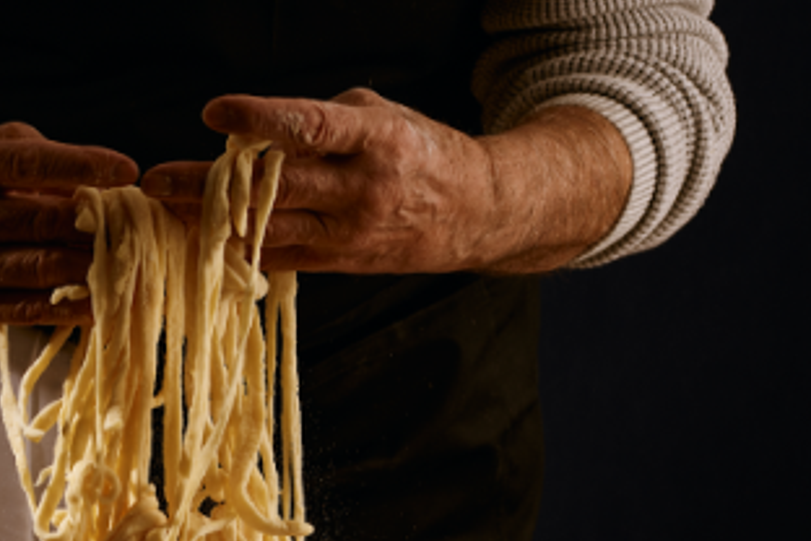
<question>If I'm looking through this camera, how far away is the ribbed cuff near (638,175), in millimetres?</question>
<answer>Around 1294 millimetres.</answer>
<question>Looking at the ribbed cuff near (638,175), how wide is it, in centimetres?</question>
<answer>That'd be about 9.8 centimetres.</answer>
